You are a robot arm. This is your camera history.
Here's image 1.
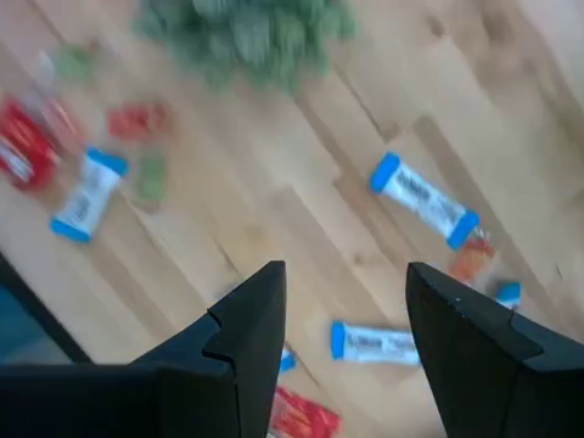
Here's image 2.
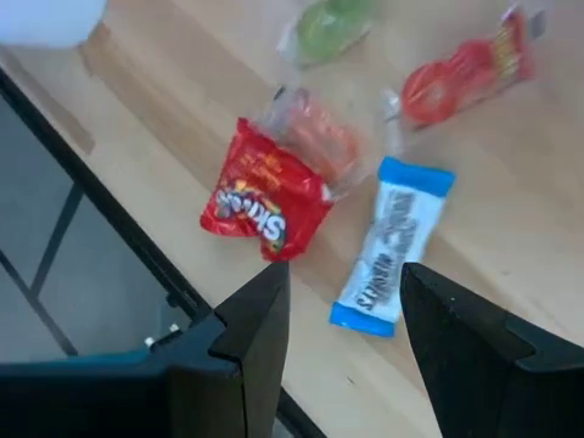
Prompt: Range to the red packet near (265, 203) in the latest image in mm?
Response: 212 millimeters

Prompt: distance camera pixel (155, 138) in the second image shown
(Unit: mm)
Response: 268 millimeters

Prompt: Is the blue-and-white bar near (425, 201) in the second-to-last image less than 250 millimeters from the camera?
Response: Nope

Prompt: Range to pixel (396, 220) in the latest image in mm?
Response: 178 millimeters

